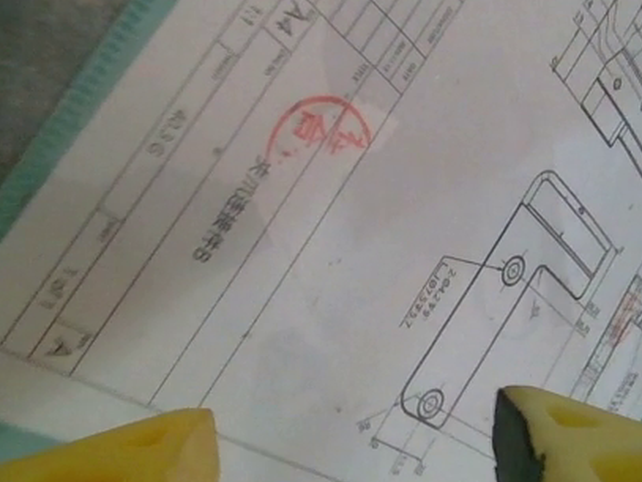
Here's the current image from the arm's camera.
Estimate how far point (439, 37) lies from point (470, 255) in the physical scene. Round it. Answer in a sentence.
I'd say 2 in.

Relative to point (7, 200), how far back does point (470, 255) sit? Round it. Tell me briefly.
2 in more distance.

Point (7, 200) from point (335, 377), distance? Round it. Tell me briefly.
Approximately 3 in.

